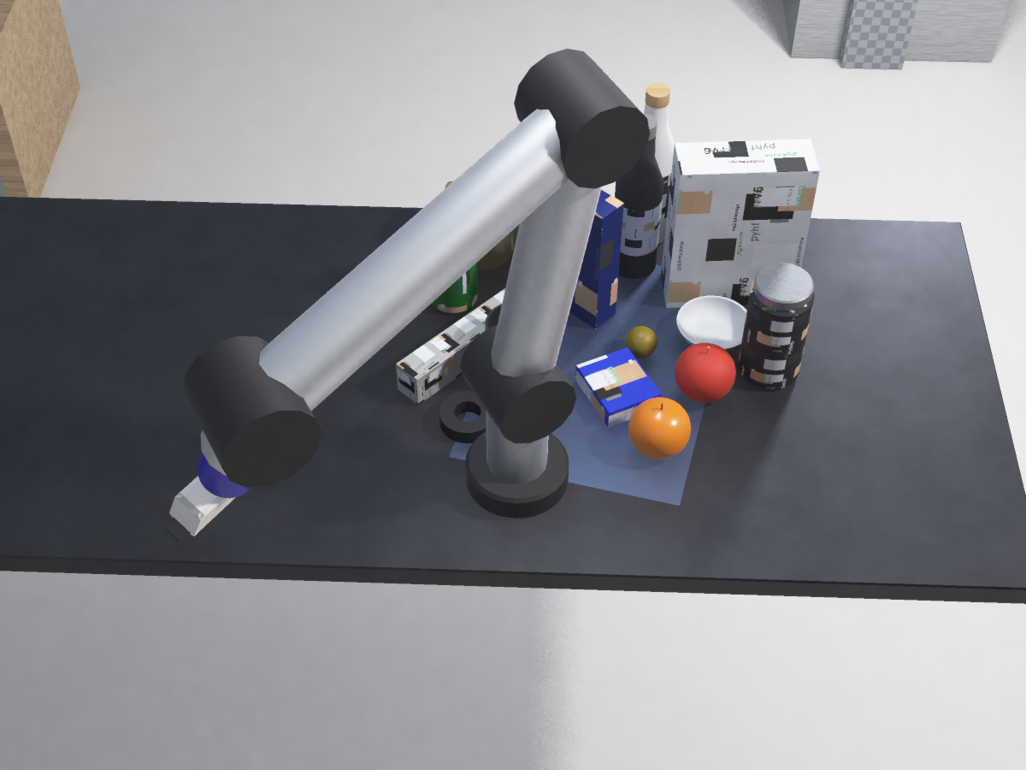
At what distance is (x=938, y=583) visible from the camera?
1.680 m

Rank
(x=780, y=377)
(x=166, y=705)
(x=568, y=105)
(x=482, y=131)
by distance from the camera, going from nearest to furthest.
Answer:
(x=568, y=105)
(x=780, y=377)
(x=166, y=705)
(x=482, y=131)

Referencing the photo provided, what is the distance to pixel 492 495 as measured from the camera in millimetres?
1717

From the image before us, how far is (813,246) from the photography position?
204.4 centimetres

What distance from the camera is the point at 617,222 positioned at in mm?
1834

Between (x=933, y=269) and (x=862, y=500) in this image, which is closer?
(x=862, y=500)

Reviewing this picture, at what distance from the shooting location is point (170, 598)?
2649 millimetres

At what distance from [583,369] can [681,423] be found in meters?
0.158

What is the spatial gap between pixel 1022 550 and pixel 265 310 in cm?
95.6

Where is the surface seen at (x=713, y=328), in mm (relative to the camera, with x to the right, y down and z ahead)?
(252, -71, 1935)

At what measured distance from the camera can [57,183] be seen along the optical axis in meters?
3.386

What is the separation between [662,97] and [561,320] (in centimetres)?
44.9

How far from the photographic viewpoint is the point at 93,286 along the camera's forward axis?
198.9 cm

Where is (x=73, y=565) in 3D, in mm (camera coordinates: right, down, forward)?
(-486, 200, 1708)

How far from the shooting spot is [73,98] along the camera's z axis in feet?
11.696

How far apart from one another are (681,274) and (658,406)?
232 mm

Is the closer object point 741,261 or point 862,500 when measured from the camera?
point 862,500
